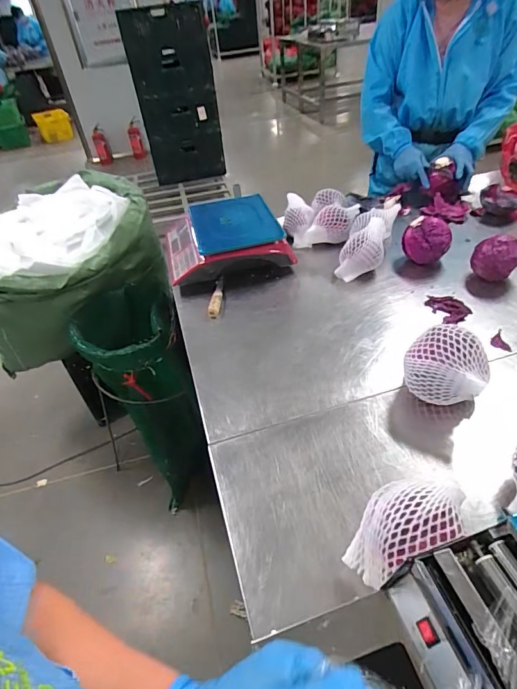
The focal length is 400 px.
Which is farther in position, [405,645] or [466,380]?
[466,380]

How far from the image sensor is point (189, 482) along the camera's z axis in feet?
4.793

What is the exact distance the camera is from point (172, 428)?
1563 millimetres

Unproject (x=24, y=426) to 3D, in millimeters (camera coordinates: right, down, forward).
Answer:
(-1047, 368, 1799)

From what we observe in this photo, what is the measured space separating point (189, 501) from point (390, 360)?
95.8 cm

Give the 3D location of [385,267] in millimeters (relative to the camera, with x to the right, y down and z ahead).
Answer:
(329, -201, 1046)

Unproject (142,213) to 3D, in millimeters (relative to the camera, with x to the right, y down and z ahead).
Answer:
(-349, -392, 1208)

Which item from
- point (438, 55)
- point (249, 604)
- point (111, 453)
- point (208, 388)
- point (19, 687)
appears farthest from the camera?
point (111, 453)

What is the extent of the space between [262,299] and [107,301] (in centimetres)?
60.6

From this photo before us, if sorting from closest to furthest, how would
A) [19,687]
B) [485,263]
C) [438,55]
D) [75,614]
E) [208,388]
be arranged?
[19,687]
[75,614]
[208,388]
[485,263]
[438,55]

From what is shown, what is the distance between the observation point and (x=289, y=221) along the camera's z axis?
1.198 m

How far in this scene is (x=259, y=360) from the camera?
2.738ft

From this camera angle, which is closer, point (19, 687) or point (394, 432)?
point (19, 687)

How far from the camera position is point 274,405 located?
74.5cm

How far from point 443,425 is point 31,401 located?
1810 millimetres

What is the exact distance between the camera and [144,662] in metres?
0.283

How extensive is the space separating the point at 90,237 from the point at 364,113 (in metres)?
0.992

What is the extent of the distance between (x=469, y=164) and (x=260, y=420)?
106.8 cm

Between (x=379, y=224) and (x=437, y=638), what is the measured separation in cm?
88.9

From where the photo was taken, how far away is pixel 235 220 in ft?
3.746

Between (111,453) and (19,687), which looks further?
(111,453)

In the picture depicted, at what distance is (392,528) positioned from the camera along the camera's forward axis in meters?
0.460

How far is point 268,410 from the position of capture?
73.9 centimetres
